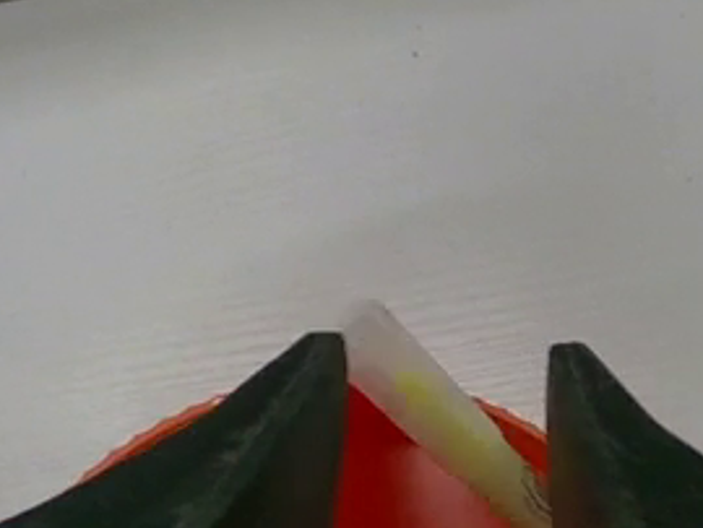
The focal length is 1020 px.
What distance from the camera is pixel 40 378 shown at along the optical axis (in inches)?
12.47

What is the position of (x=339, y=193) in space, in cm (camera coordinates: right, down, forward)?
(-0.3, -2.2, 31.4)

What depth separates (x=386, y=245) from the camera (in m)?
0.307

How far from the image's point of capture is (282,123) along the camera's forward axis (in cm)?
32.4

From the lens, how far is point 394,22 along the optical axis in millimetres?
325

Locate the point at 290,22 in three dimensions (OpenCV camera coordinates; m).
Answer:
(-0.019, -0.078, 0.332)

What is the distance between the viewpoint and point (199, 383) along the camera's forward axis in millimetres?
307

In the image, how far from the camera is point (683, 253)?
289 mm

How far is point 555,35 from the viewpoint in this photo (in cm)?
31.4

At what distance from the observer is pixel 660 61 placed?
0.305 meters

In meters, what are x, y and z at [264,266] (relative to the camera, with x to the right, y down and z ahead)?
(-0.025, 0.001, 0.312)

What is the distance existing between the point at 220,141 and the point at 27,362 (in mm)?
88

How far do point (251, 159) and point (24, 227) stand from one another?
0.242ft

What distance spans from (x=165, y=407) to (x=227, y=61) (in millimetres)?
111

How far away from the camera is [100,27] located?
1.130 feet

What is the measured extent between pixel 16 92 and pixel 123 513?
28.4 cm

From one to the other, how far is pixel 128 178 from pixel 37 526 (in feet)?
0.834
